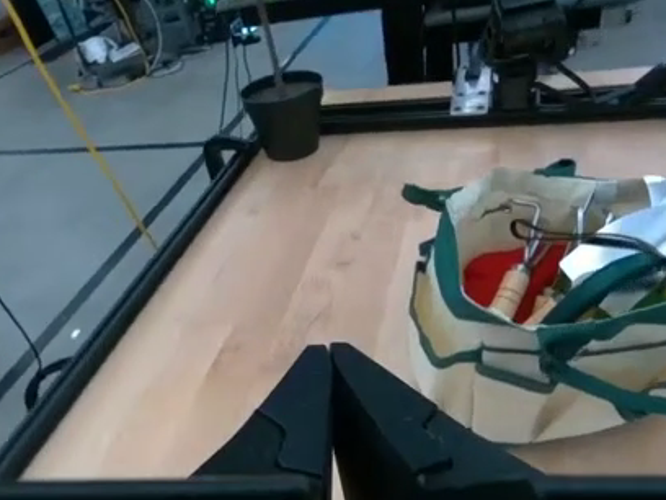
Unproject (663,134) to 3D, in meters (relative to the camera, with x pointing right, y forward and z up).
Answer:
(0.397, 0.690, 0.139)

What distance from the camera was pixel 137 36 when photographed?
14.557 ft

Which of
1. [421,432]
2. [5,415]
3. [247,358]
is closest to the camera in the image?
[421,432]

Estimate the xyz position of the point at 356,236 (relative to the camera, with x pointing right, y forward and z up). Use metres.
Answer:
(0.024, 0.604, 0.015)

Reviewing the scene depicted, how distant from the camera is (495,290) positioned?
0.389 m

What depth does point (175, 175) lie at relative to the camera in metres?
2.749

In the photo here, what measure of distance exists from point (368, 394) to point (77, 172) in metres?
3.295

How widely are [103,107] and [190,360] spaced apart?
3925 mm

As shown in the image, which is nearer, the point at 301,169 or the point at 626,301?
the point at 626,301

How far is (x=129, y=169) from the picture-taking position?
9.537 feet

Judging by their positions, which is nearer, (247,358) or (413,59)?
(247,358)

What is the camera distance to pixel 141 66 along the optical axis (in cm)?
434.0

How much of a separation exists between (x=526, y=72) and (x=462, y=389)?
560 millimetres

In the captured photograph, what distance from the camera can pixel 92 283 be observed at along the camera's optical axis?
206.1 centimetres

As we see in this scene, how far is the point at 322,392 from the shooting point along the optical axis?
81mm

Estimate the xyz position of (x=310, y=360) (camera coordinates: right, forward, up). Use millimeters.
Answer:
(-4, 96, -20)

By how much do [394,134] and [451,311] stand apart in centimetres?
53.7

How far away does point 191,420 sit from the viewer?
1.385 ft

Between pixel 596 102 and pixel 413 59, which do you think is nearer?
pixel 596 102

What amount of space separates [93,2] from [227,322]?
4.833 metres

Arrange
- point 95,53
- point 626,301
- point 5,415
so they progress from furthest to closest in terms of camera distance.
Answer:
point 95,53 > point 5,415 > point 626,301

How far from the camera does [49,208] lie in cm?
265.5

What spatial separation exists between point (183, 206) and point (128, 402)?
2.130 metres
